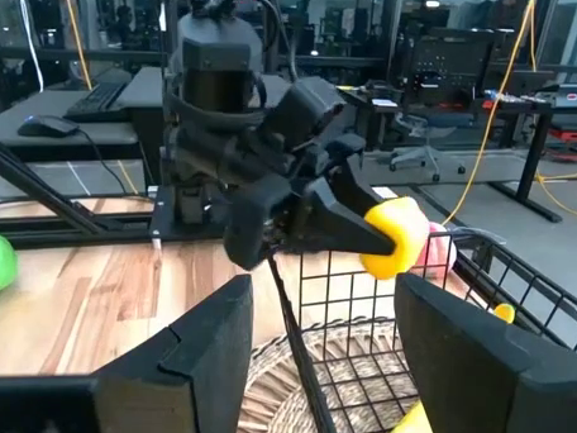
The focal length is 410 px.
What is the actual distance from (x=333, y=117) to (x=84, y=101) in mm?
1010

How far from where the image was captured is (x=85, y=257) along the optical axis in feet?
1.868

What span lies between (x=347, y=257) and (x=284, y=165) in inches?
12.14

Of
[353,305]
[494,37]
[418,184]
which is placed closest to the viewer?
[353,305]

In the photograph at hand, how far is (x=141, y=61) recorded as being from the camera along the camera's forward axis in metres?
3.451

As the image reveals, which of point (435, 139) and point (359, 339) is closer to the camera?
point (359, 339)

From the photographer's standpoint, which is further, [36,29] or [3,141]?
[36,29]

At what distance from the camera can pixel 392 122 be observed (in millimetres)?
3577

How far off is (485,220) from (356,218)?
2739mm

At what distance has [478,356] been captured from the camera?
67 mm

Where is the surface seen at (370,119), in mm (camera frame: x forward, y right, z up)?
(2568, 515, 609)

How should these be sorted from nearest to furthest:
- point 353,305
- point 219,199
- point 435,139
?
1. point 353,305
2. point 219,199
3. point 435,139

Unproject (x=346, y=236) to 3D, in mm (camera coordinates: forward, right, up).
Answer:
(293, 42, -14)

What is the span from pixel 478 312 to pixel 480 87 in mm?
2495

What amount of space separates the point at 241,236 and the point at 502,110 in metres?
2.549

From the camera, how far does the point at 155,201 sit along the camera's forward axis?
0.693m

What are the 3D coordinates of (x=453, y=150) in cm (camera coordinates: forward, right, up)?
(373.9, 152.1, 61.1)

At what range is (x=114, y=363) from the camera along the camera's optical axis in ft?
0.199

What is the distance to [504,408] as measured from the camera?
2.39 inches

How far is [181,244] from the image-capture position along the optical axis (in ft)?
2.011

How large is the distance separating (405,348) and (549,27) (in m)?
4.754

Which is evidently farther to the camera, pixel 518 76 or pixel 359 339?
pixel 518 76

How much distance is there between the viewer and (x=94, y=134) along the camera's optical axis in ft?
3.049
